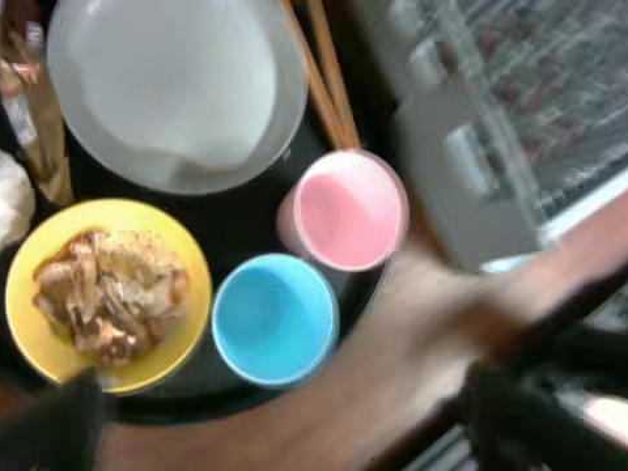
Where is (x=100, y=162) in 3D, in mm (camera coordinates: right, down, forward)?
(-158, -54, 305)

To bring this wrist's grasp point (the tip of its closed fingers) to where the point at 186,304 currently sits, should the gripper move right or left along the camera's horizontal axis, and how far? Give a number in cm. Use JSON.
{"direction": "left", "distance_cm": 8.6}

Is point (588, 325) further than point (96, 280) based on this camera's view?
Yes

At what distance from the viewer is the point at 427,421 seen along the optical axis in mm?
391

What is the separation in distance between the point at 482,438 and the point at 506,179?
26.7 centimetres

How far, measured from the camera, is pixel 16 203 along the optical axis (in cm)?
26.7

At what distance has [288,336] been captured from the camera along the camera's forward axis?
29.9cm

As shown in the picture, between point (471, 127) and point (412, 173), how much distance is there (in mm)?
81

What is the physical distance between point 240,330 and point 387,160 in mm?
196

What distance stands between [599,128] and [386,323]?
12.58 inches

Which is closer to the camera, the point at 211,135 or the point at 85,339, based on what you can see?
the point at 85,339

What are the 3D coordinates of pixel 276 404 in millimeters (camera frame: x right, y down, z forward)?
(-31, 138, 343)

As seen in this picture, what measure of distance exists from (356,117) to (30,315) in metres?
0.295

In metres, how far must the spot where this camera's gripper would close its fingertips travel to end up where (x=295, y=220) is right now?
0.193

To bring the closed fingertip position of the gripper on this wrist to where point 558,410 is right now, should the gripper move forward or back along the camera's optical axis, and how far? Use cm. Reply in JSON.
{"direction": "back", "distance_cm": 2.3}

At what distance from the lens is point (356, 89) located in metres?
0.380

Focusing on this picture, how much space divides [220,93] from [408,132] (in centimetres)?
16.6

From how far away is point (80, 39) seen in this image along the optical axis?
0.303 meters

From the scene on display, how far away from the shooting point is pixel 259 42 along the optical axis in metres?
0.355

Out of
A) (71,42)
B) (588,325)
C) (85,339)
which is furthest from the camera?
(588,325)

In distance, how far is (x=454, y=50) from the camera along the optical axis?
0.310 metres

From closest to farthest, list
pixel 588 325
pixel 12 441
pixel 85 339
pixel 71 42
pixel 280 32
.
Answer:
pixel 12 441 < pixel 85 339 < pixel 71 42 < pixel 280 32 < pixel 588 325

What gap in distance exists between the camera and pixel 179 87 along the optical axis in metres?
0.332

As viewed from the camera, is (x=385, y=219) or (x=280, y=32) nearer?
(x=385, y=219)

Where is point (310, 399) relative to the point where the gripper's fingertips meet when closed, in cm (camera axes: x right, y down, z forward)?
(0.3, 10.3, 25.9)

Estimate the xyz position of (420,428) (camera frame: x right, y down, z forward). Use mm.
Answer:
(96, 175, 388)

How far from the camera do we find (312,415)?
13.90 inches
